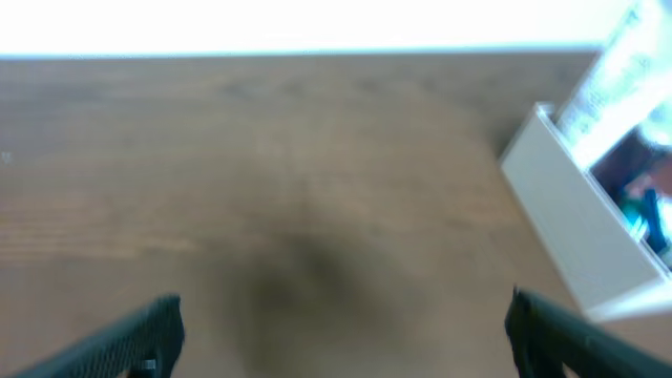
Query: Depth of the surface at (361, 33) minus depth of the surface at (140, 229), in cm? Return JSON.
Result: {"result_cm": 21.0}
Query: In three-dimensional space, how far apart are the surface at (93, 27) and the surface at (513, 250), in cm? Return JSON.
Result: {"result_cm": 62.3}
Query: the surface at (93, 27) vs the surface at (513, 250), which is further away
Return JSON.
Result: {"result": "surface at (93, 27)"}
